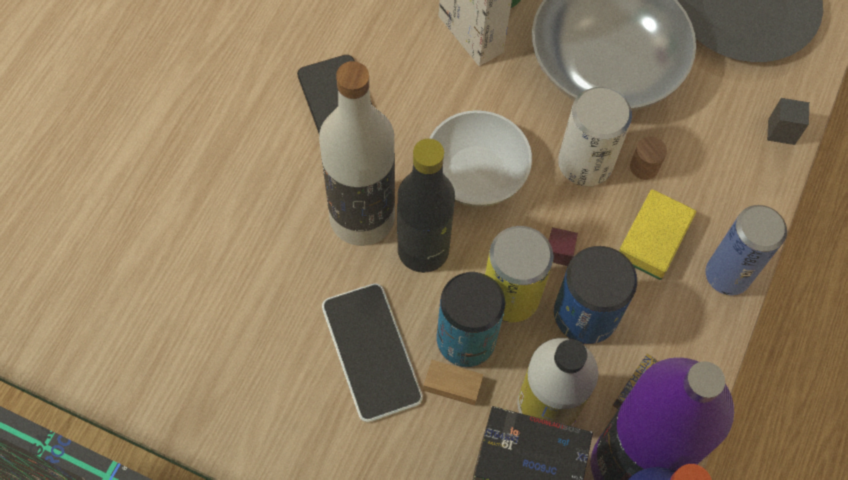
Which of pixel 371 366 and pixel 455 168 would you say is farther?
pixel 455 168

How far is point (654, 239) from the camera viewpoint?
1.25 m

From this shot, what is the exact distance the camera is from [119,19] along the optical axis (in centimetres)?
139.3

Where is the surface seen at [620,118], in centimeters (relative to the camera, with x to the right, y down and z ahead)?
(21.4, -13.2, 120.9)

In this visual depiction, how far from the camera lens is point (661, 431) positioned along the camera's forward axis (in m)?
0.94

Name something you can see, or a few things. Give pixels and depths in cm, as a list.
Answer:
- bottle [558,381]: 106.6 cm

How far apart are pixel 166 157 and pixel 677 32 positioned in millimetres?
638

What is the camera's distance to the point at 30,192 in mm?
1292

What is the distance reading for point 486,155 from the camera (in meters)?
1.32

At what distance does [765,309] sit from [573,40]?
1.02 meters

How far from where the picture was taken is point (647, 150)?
128.5 centimetres

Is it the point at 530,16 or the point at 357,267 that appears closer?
the point at 357,267

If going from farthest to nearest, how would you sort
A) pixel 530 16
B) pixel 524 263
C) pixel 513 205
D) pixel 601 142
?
pixel 530 16 → pixel 513 205 → pixel 601 142 → pixel 524 263

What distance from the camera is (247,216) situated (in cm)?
128.6

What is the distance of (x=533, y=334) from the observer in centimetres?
123.5

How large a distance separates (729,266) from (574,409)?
246mm

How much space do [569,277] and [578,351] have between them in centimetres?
11.9

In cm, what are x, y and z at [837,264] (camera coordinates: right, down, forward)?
(83.5, 4.9, 224.4)
